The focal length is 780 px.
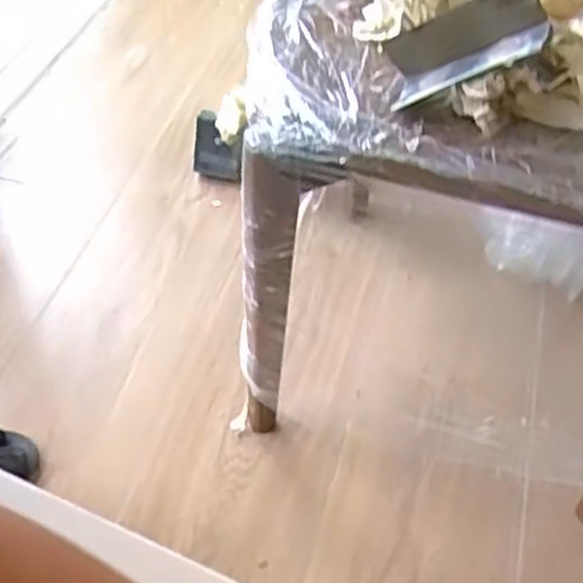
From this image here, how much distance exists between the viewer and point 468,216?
43.78 inches

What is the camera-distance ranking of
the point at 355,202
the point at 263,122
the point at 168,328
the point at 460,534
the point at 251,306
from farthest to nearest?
the point at 355,202, the point at 168,328, the point at 460,534, the point at 251,306, the point at 263,122

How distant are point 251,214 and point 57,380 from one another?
425mm

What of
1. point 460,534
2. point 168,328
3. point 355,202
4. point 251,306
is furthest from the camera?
point 355,202

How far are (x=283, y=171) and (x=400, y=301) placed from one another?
0.517 m

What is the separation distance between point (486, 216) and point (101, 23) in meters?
0.784

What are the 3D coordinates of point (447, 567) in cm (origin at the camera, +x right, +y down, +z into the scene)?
(15.7, 27.8, 79.3)

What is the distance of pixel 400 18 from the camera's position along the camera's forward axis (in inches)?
24.52

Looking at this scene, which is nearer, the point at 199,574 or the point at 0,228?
the point at 199,574

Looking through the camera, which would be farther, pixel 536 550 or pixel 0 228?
pixel 0 228

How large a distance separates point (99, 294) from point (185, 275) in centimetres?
11.4

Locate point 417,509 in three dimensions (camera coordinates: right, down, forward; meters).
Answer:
(0.132, 0.227, 0.819)

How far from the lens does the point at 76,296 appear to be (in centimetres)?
101.8

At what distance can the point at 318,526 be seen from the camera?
0.817 m

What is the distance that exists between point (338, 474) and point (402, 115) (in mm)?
421

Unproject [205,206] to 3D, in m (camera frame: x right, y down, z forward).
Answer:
(-0.123, -0.122, 1.126)

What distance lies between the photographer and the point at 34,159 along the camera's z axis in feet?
3.910

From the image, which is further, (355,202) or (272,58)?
(355,202)

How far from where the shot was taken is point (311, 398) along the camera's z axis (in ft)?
2.948

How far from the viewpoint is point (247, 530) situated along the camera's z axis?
32.36 inches

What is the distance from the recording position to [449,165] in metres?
0.536

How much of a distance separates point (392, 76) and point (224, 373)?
1.447ft

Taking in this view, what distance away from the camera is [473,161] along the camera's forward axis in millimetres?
540
